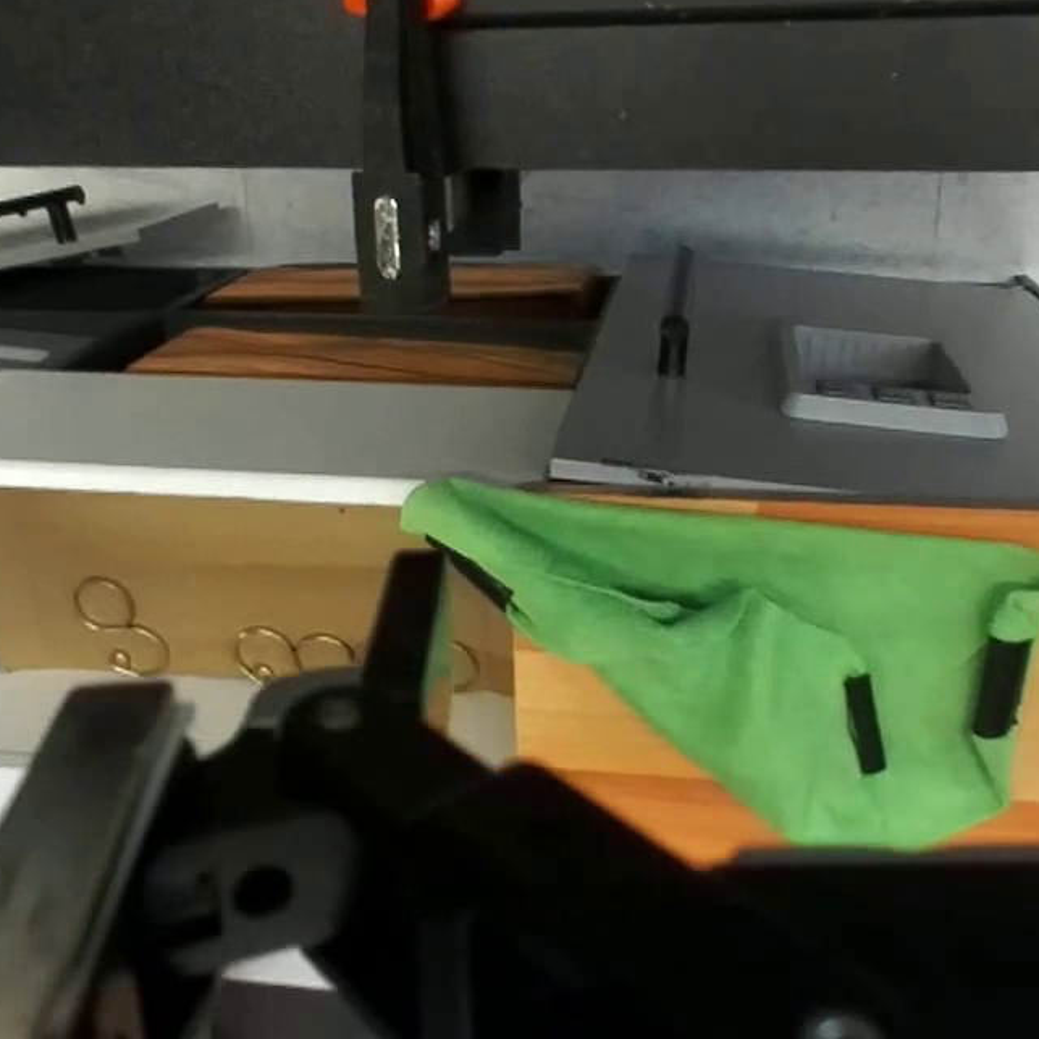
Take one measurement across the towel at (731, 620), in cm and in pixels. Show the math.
True size ≈ 11.0 cm
Opposite edges: (713, 777), (744, 515)
Size in pixels = sqrt((744 - 713)^2 + (777 - 515)^2) = 264 px
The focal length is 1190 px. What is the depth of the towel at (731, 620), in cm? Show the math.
Depth = focal length * true size / size in pixels = 1190 * 11.0 / 264 = 49.6 cm
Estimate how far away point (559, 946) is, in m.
0.08
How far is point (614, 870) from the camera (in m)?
0.09
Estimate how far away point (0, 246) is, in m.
1.00
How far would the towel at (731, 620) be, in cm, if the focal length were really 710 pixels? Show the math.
Depth = focal length * true size / size in pixels = 710 * 11.0 / 264 = 29.6 cm
